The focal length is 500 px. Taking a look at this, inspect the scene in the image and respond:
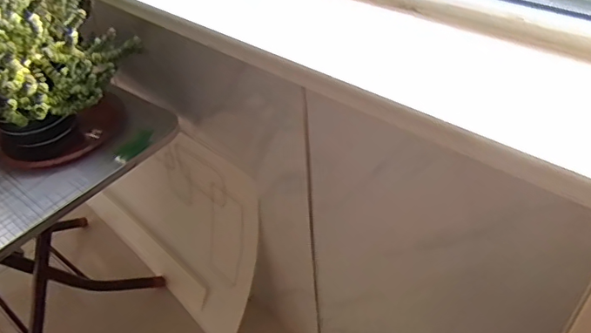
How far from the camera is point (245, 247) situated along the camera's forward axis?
960mm

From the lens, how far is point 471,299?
24.59 inches

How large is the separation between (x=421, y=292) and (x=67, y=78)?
56.9cm

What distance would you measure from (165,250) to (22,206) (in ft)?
1.703

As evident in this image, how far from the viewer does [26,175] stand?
76.7 centimetres

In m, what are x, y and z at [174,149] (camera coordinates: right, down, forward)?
(-0.248, -0.034, 1.018)

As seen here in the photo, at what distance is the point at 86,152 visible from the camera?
31.03 inches

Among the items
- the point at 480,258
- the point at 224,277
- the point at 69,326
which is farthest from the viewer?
the point at 69,326

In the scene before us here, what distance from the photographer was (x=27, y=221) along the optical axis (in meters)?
0.698

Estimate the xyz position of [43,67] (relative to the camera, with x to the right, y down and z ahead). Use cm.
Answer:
(-35.0, -13.7, 68.4)

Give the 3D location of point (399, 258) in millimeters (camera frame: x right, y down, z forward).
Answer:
(140, 124, 681)

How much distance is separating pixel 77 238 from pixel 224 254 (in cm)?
51.2

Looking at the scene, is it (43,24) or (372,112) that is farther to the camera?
(43,24)

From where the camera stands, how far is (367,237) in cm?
71.3

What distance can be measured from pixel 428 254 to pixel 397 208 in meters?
0.072

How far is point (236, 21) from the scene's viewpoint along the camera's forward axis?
1624 mm

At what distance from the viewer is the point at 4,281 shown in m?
1.133

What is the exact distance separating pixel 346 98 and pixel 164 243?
0.825m

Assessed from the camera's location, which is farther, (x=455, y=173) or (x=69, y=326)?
(x=69, y=326)

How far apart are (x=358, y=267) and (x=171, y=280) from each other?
0.579 m

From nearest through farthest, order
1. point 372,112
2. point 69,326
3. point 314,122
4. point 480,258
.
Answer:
point 372,112, point 480,258, point 314,122, point 69,326

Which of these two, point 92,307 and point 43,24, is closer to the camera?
point 43,24

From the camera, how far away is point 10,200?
0.739 m
